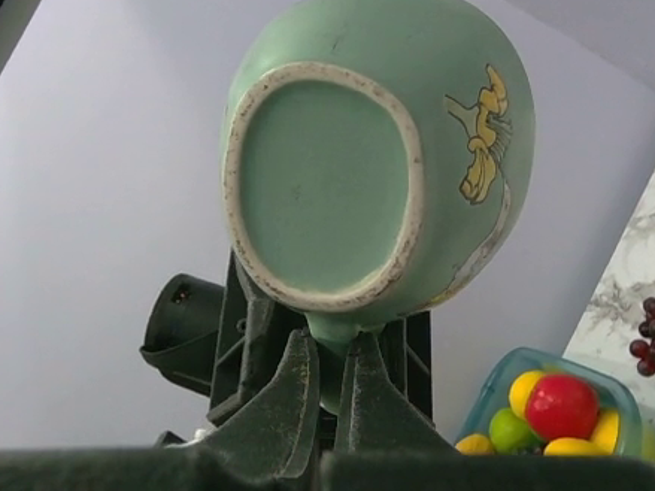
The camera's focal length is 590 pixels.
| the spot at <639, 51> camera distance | 85.3 centimetres |
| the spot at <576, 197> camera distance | 90.2 centimetres |
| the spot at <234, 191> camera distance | 11.9 centimetres |
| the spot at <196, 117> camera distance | 86.2 centimetres |
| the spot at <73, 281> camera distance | 84.1 centimetres |
